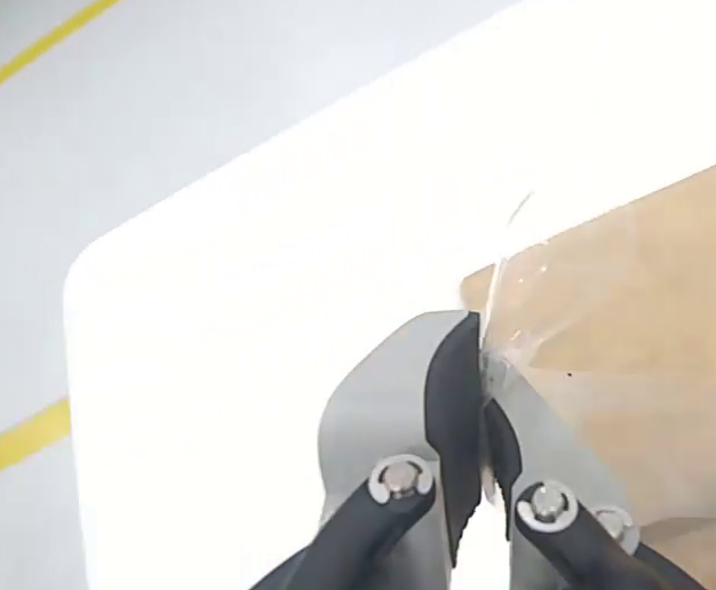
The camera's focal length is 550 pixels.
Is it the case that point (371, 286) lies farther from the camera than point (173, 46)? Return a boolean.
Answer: false
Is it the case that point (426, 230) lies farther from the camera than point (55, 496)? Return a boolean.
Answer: false
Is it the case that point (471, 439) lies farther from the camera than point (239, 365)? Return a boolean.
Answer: false
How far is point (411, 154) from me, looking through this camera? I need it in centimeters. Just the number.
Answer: 48.0
